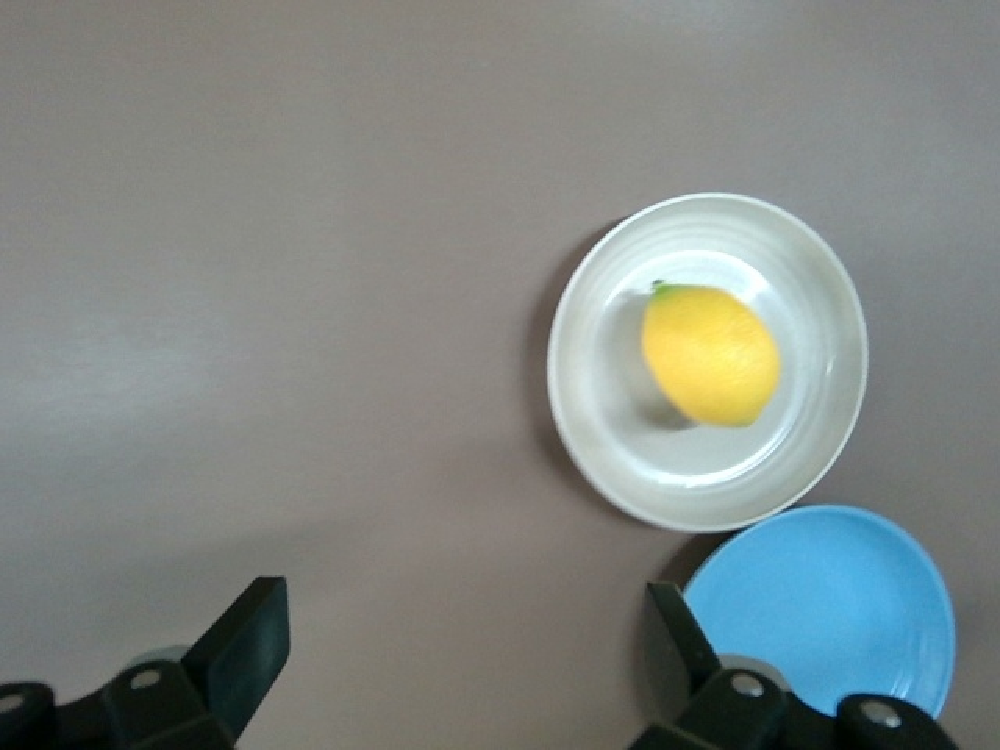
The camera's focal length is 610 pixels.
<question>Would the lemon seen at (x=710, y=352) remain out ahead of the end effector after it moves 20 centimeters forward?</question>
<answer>No.</answer>
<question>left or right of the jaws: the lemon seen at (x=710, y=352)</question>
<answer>Should be right.</answer>
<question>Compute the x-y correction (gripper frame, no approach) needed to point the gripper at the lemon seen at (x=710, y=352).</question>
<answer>It's 11.5 centimeters to the right and 6.4 centimeters up in the gripper's frame.</answer>
